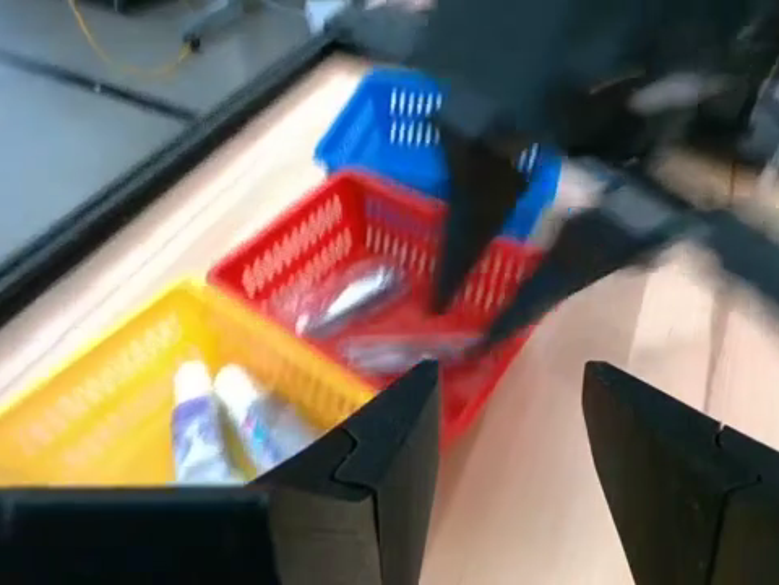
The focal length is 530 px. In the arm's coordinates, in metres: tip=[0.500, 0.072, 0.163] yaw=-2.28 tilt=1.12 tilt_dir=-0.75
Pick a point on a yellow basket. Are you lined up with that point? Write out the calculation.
Yellow basket: pixel (91, 398)
Where the gripper would land if it went straight down: below the picture
Error right in the picture: about -0.174 m
Error up in the picture: about 0.071 m
Picture right, in the arm's axes = (cos(yaw), sin(yaw)) = (cos(-2.28), sin(-2.28)) = (-0.651, -0.759)
Picture up, in the arm's axes = (-sin(yaw), cos(yaw)) = (0.759, -0.651)
Move = error right * picture right + error up * picture up = -0.174 * (-0.651, -0.759) + 0.071 * (0.759, -0.651) = (0.167, 0.086) m
Goal = tip + move = (0.500, 0.072) + (0.167, 0.086) = (0.667, 0.158) m
Distance to move = sqrt(0.167^2 + 0.086^2) = 0.188 m
Lined up (within 0.02 m)? 0.188 >= 0.02, so no
